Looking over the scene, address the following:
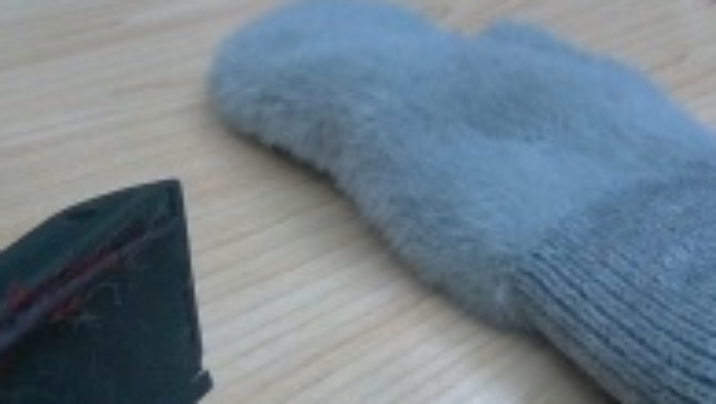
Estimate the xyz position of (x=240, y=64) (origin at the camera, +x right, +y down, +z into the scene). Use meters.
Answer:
(-0.035, -0.043, 0.261)

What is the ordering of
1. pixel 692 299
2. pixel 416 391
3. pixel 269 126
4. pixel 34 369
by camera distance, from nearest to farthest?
pixel 34 369, pixel 692 299, pixel 416 391, pixel 269 126

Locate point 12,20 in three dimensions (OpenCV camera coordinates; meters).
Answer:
(-0.133, -0.072, 0.344)

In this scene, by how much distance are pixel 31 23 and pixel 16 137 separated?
0.093 m

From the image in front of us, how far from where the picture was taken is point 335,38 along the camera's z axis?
259 millimetres

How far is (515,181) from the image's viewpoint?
0.642 ft

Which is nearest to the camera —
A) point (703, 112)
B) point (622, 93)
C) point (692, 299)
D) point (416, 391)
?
point (692, 299)

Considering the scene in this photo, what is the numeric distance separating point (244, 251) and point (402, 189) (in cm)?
4.4

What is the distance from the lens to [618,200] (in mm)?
181

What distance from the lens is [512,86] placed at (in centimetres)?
22.3

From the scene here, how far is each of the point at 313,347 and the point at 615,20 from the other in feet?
0.748

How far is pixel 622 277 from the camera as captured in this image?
15.8cm

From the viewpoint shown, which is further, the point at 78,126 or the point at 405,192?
the point at 78,126

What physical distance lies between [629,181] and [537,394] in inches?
2.33

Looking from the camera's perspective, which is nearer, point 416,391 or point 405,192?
point 416,391

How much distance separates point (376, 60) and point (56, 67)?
0.431 ft

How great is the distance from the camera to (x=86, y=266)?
75 millimetres

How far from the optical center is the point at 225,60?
0.266 metres

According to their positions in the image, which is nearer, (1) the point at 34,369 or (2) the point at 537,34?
(1) the point at 34,369

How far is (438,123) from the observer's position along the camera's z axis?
216mm

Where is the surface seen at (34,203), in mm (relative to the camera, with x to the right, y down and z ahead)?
(-85, 0, 236)

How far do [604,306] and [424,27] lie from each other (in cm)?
14.3

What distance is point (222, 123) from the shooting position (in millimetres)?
271
